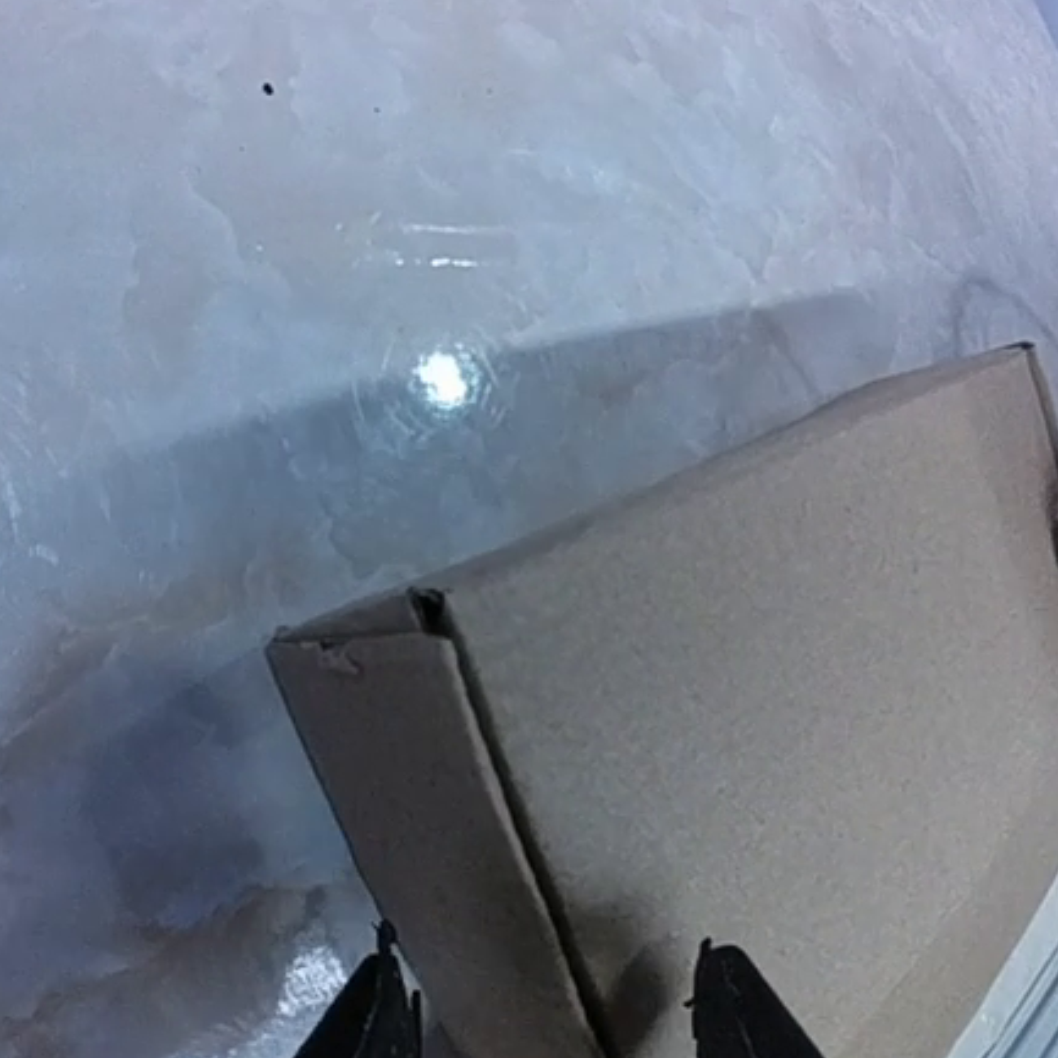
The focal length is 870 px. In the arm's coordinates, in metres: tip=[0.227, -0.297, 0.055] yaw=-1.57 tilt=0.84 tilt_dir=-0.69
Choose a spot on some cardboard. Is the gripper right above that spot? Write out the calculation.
Cardboard: at (766, 709)
Where the gripper would land: (553, 986)
Gap right in the picture ≈ 0.028 m
Gap up in the picture ≈ 0.032 m
Picture right, in the arm's axes = (cos(yaw), sin(yaw)) = (cos(-1.57), sin(-1.57)) = (0.001, -1.000)
Picture up, in the arm's axes = (-sin(yaw), cos(yaw)) = (1.000, 0.001)
Move = gap right × picture right + gap up × picture up = 0.028 × (0.001, -1.000) + 0.032 × (1.000, 0.001) = (0.032, -0.028) m
New position = tip + move = (0.227, -0.297) + (0.032, -0.028) = (0.259, -0.325) m
Length of the move = √(0.032² + (-0.028)²) = 0.043 m
Lined up (within 0.02 m)? 0.043 ≥ 0.02, so no
